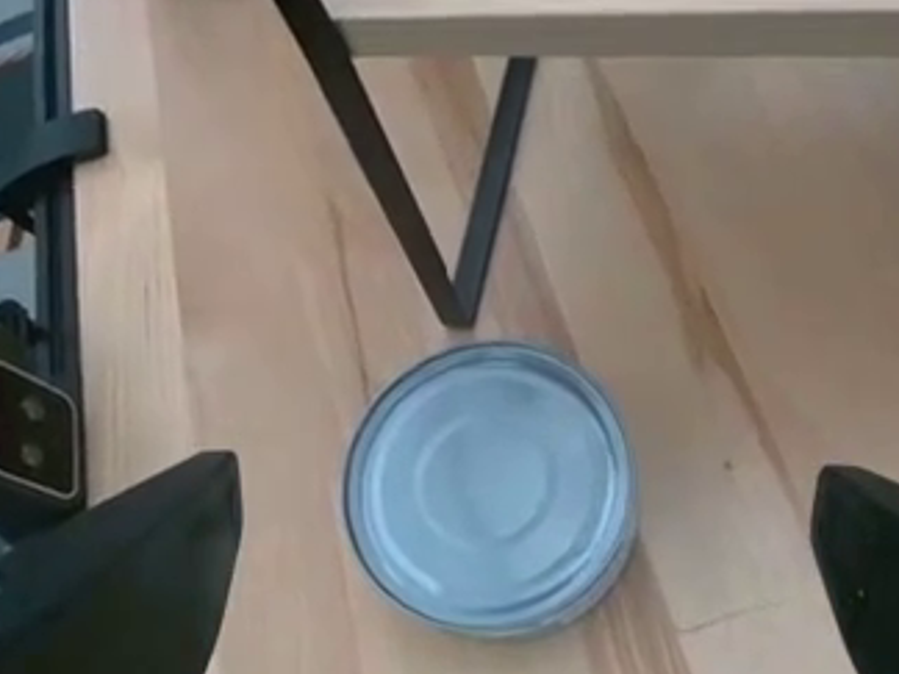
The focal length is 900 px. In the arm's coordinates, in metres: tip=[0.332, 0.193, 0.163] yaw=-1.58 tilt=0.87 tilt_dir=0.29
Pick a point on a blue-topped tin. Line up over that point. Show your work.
Blue-topped tin: at (489, 492)
Going straight down, the gripper lands at: (686, 659)
Error right in the image ≈ -0.046 m
Error up in the image ≈ 0.044 m
Image right, in the arm's axes = (cos(yaw), sin(yaw)) = (cos(-1.58), sin(-1.58)) = (-0.009, -1.000)
Image up, in the arm's axes = (-sin(yaw), cos(yaw)) = (1.000, -0.009)
Move = error right * image right + error up * image up = -0.046 * (-0.009, -1.000) + 0.044 * (1.000, -0.009) = (0.044, 0.046) m
Goal = tip + move = (0.332, 0.193) + (0.044, 0.046) = (0.376, 0.239) m
Length of the move = sqrt(0.044^2 + 0.046^2) = 0.064 m
Lined up to begin with (within 0.02 m)? 0.064 >= 0.02, so no
